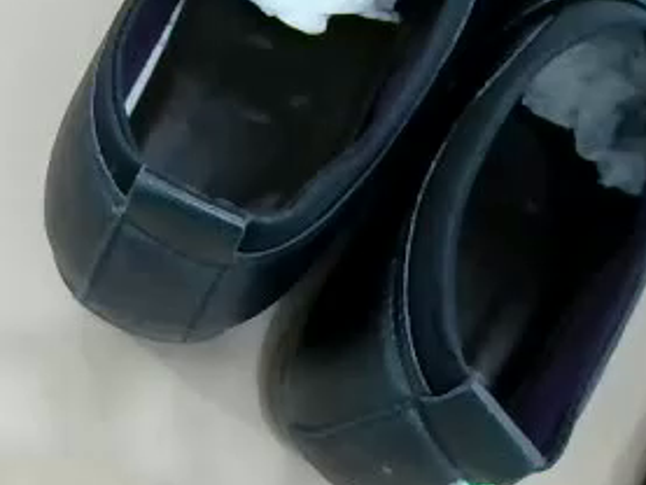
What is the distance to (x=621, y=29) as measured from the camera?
200 millimetres

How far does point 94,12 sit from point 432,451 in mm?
176

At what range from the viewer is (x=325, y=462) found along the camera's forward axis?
0.694ft

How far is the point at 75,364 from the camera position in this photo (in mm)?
240

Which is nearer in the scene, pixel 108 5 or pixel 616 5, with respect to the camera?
pixel 616 5

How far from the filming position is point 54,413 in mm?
236

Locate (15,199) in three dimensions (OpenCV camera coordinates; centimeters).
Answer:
(-9.2, -1.4, 24.4)

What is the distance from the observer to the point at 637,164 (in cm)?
24.5

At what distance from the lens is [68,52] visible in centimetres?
25.8

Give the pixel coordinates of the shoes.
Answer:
(281,54)

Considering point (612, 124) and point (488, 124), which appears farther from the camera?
point (612, 124)

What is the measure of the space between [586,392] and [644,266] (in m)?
0.040

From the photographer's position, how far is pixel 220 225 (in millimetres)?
165

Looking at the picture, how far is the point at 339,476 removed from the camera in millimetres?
211

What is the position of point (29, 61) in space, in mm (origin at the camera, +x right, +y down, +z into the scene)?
(-91, -59, 254)

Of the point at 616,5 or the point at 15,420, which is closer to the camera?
the point at 616,5

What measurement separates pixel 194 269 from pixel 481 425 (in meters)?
0.066

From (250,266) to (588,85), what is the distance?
0.420ft
